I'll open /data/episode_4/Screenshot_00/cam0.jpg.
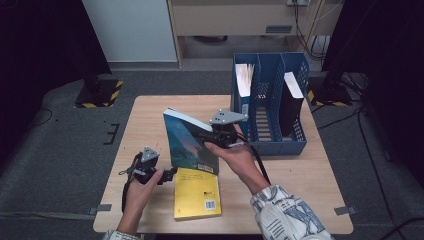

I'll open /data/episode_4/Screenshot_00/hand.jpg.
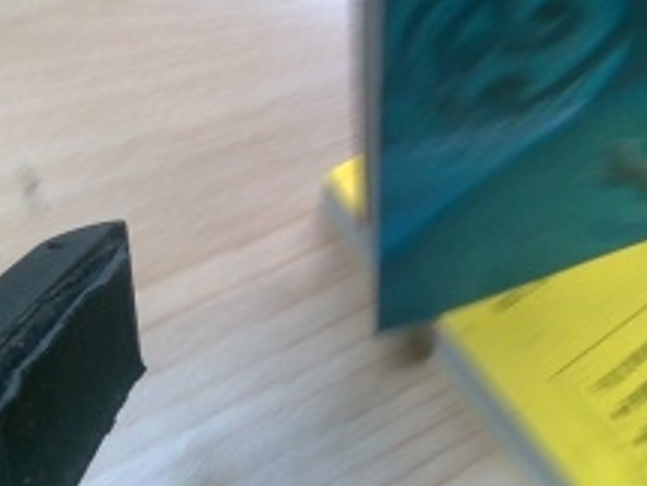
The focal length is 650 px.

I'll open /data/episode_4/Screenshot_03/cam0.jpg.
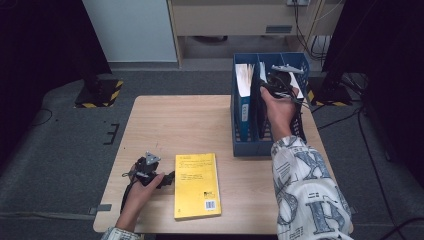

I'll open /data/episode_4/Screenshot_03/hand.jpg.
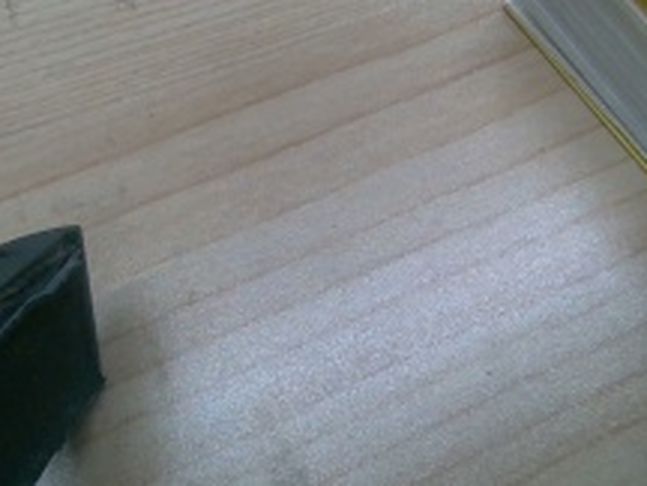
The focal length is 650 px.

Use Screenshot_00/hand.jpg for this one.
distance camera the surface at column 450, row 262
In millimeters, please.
129 millimetres
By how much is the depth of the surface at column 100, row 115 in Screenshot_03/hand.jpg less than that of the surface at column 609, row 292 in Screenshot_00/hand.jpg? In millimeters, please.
29 millimetres
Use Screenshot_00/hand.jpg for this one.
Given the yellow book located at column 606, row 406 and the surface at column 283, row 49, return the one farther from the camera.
the surface at column 283, row 49
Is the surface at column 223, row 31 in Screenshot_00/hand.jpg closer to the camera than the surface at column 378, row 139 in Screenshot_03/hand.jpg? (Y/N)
N
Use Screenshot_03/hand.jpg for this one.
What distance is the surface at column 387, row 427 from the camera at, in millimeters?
94 millimetres
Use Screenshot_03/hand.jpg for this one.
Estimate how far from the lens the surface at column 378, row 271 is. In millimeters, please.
103 millimetres
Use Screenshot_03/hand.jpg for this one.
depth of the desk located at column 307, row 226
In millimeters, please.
107 millimetres
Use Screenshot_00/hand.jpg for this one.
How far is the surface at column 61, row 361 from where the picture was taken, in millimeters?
76 millimetres
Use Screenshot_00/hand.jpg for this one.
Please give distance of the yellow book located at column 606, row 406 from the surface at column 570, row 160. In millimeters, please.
52 millimetres
